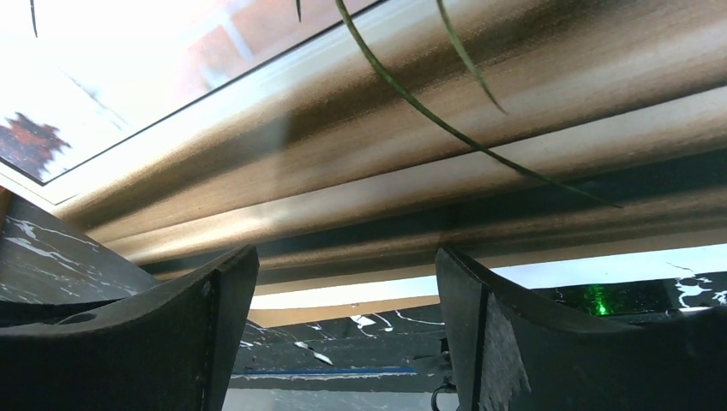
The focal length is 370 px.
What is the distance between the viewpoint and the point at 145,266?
0.235 metres

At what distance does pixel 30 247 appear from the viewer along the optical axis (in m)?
0.256

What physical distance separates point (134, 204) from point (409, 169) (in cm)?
13.6

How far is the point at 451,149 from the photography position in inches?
4.46

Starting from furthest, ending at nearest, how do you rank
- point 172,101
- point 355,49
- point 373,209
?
point 373,209
point 172,101
point 355,49

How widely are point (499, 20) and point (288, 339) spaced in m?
0.282

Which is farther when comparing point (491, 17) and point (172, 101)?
point (172, 101)

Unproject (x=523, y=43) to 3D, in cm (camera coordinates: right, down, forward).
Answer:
(3.7, -3.8, 8.5)

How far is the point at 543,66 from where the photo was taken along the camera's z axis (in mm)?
88

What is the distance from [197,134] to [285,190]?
3.7cm

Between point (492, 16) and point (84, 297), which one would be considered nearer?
point (492, 16)

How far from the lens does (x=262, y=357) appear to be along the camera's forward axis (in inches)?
14.66

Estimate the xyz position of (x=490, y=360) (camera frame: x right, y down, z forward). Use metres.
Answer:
(0.030, 0.036, 0.088)

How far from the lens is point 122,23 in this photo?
10.1 centimetres

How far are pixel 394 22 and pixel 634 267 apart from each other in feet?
0.416

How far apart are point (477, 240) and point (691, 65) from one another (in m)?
0.082

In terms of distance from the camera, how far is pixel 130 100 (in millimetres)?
123

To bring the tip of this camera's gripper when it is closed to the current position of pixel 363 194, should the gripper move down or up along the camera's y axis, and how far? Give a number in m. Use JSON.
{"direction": "up", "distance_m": 0.023}

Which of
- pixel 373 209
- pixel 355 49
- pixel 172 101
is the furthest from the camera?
pixel 373 209

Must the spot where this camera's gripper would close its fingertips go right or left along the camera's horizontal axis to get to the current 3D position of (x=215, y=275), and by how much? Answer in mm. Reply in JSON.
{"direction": "left", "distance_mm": 35}

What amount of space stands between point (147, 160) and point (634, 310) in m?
0.221

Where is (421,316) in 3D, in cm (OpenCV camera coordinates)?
(3.3, 6.3, 21.7)

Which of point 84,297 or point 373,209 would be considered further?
point 84,297

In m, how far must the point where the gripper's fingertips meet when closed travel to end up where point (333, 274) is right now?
0.044

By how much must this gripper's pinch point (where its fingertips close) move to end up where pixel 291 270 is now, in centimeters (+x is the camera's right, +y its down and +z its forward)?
(-3.1, 1.4, 4.7)

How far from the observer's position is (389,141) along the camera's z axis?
0.380ft

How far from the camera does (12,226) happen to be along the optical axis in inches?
9.23
